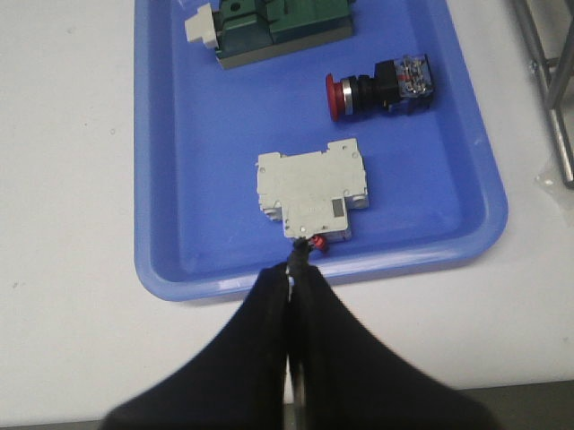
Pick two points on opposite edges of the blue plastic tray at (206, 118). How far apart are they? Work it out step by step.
True size ≈ 26.5 cm
Edge pixels: (135, 150), (490, 147)
Size in pixels = √((490 − 135)² + (150 − 147)²) = 355 px
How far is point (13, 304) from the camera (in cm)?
37.5
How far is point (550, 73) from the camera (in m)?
0.313
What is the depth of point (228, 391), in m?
0.065
